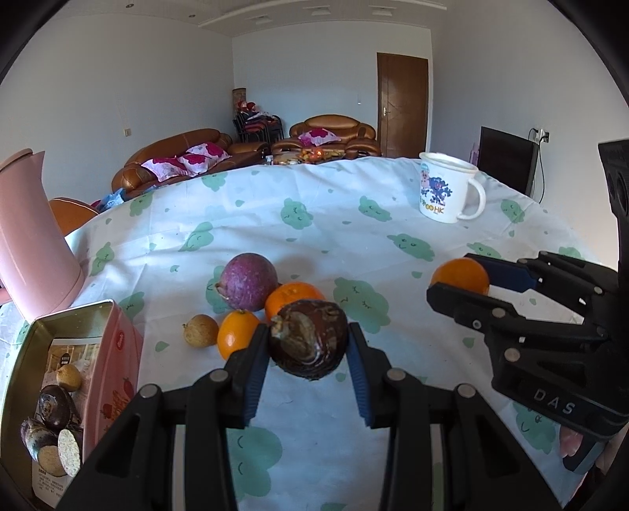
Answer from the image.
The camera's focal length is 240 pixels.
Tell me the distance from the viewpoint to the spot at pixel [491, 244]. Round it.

about 11 in

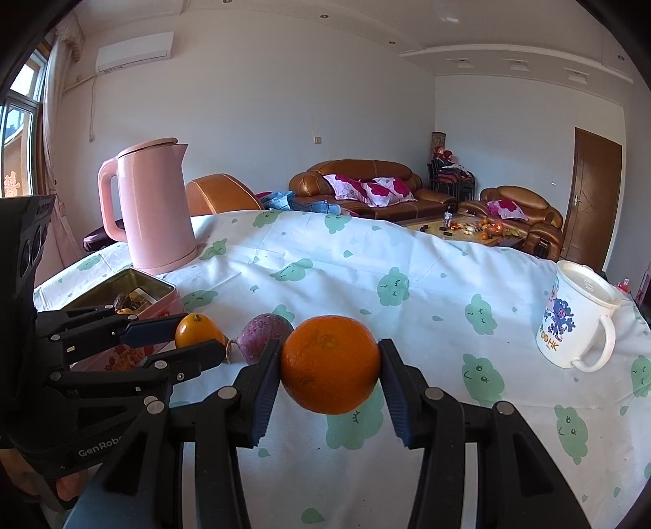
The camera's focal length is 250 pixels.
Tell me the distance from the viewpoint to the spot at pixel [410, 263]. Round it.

about 13 in

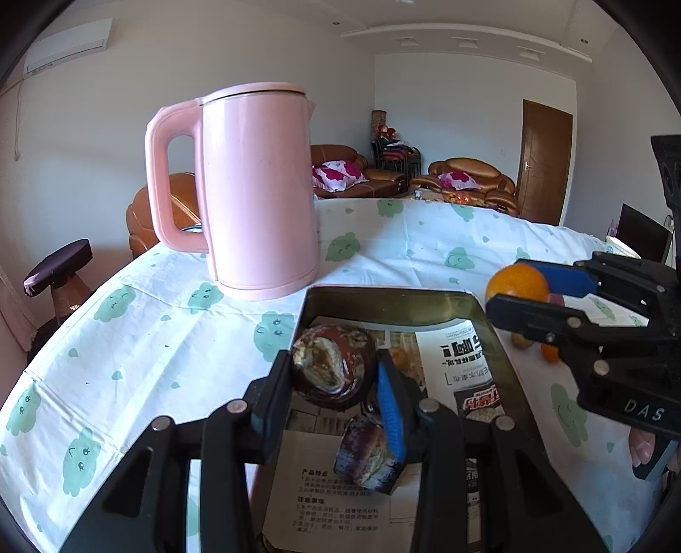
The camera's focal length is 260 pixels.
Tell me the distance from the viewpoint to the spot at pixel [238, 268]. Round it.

about 11 in

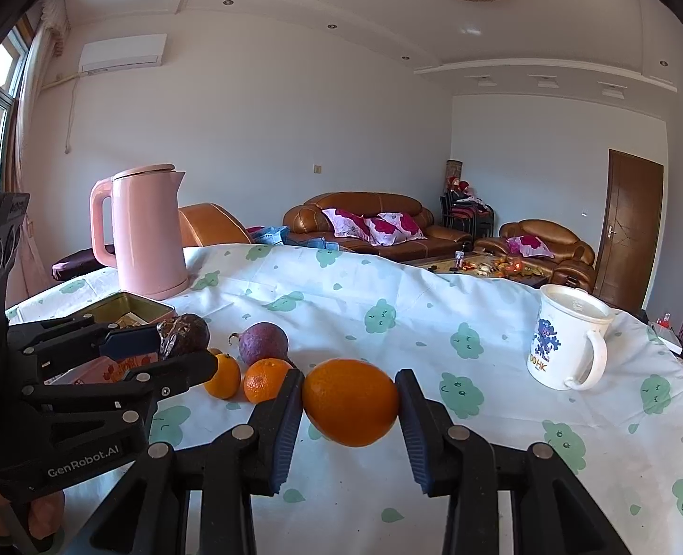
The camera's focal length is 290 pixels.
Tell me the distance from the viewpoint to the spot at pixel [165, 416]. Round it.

about 8 in

